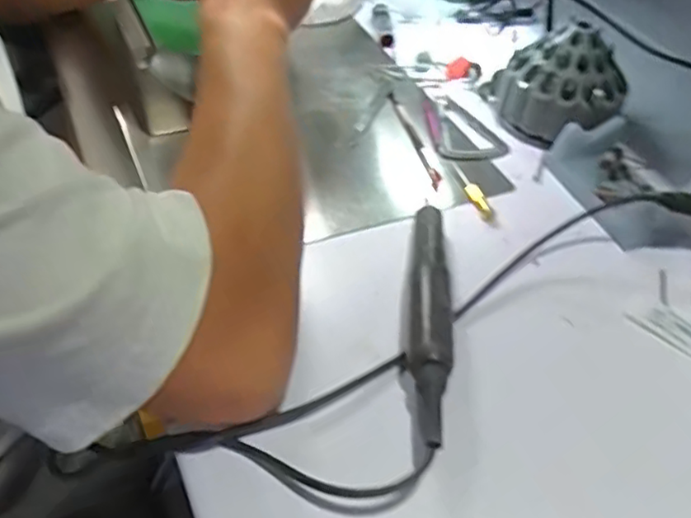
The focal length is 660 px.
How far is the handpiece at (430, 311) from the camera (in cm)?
39.4
